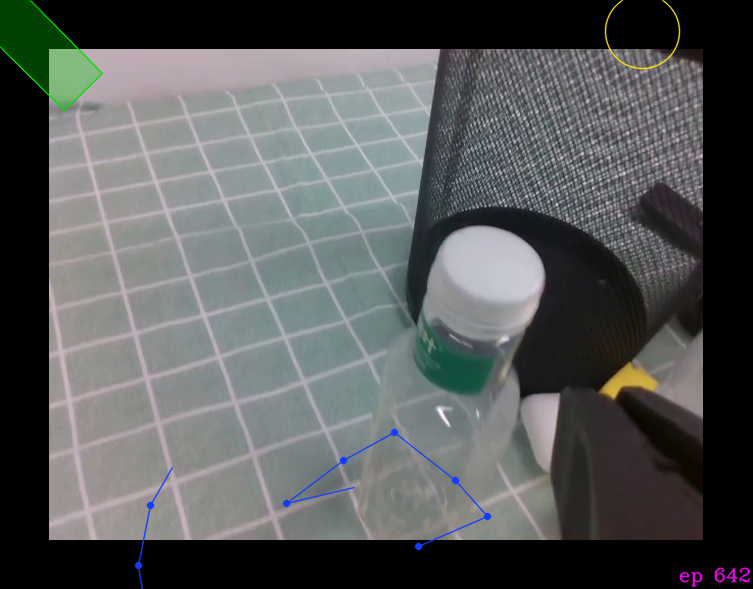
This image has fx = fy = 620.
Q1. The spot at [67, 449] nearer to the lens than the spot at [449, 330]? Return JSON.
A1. {"result": false}

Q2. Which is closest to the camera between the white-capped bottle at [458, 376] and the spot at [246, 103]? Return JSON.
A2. {"result": "white-capped bottle at [458, 376]"}

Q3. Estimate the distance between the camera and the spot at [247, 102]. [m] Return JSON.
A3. {"result_m": 0.620}

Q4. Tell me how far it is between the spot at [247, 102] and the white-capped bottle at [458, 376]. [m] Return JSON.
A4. {"result_m": 0.465}

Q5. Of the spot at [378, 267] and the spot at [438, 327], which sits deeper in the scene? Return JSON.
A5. {"result": "spot at [378, 267]"}

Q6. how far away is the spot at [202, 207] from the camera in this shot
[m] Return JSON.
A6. {"result_m": 0.521}

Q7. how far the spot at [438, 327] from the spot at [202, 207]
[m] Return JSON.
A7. {"result_m": 0.343}

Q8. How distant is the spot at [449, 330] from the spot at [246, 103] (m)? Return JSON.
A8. {"result_m": 0.466}

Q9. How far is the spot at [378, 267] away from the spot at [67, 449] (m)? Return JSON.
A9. {"result_m": 0.252}

